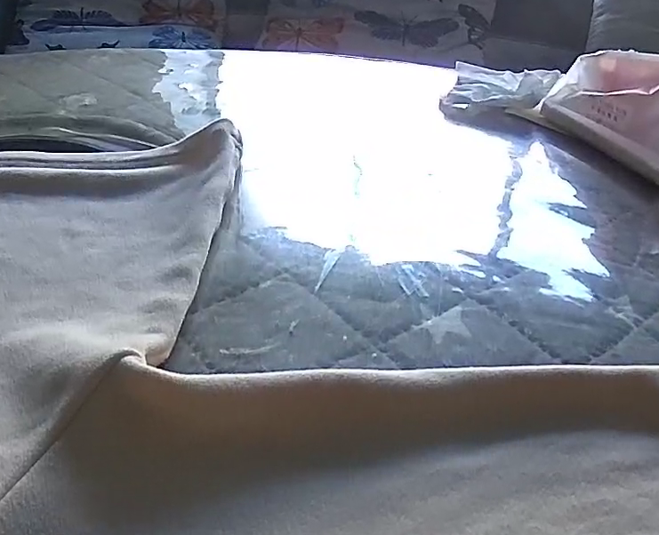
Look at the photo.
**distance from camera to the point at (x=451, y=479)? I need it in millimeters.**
about 187 millimeters

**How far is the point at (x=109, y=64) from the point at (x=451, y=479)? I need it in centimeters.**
about 48.1 centimeters

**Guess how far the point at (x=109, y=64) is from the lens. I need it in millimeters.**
about 539 millimeters

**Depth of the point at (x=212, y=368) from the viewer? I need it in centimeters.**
about 22.2 centimeters

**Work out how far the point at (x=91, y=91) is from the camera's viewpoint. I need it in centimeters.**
about 47.7 centimeters

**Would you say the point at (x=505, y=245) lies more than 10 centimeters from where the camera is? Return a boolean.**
true

